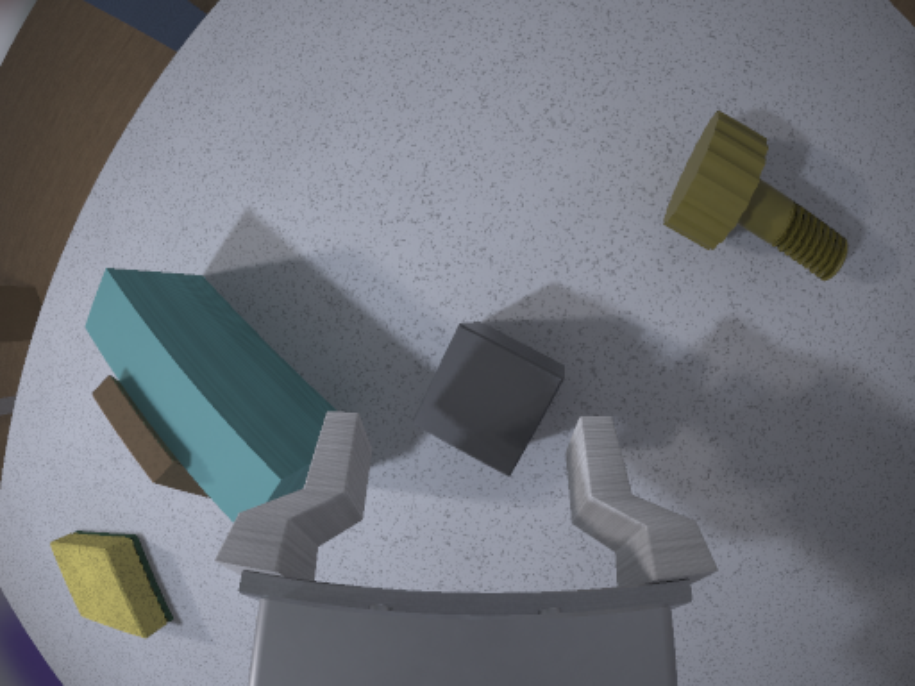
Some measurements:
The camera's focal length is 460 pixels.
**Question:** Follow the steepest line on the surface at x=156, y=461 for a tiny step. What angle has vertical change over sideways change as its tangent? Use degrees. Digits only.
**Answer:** 36

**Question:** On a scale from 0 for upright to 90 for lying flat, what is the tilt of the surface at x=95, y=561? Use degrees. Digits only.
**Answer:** 90

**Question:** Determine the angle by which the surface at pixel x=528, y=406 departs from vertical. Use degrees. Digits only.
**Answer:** 90

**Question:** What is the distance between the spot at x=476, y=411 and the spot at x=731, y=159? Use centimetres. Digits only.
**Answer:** 11.7

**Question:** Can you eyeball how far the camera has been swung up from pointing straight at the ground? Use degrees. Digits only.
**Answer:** 14

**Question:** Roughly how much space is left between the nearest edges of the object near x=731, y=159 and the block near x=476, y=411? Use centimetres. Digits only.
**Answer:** 6.4

